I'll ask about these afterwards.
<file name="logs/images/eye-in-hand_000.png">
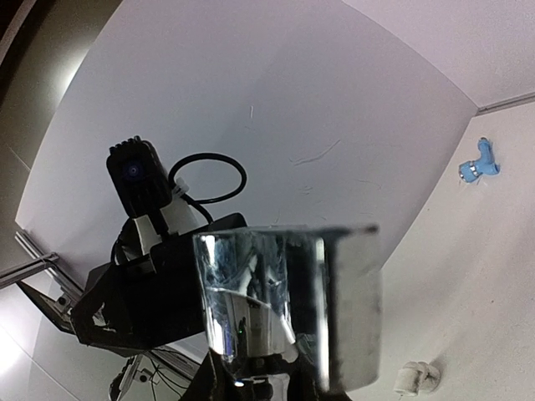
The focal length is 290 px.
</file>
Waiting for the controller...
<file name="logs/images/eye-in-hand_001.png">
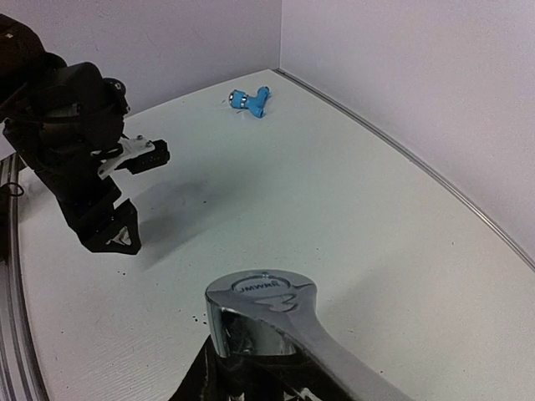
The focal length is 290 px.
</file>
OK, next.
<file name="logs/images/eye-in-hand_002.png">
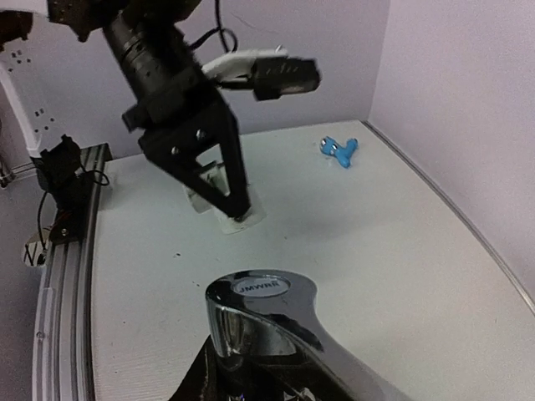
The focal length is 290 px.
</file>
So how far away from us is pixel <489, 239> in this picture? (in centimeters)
47.7 centimetres
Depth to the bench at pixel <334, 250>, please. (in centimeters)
45.7 centimetres
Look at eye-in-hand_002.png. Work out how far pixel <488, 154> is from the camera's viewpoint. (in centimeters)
45.6 centimetres
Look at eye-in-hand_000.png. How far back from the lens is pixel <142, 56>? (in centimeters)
63.1 centimetres
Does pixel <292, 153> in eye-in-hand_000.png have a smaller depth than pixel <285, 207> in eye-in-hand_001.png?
No
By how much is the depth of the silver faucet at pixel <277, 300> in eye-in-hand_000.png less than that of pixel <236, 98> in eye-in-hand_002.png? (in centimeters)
59.0 centimetres
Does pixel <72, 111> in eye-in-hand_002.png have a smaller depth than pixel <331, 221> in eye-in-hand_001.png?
No
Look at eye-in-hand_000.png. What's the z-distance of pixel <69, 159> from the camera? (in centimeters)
67.6 centimetres
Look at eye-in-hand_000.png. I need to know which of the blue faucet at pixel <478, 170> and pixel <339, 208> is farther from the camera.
Pixel <339, 208>
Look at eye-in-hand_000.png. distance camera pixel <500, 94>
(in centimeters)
47.2 centimetres
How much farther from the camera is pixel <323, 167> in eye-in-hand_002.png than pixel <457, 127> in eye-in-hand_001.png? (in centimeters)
18.6 centimetres
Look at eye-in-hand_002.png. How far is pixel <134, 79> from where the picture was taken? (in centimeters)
20.0 centimetres
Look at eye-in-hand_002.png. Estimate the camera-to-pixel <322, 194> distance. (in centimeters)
55.7 centimetres
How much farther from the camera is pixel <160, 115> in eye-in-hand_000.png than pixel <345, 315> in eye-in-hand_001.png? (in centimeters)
32.4 centimetres
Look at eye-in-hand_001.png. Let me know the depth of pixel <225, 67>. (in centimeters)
69.4 centimetres
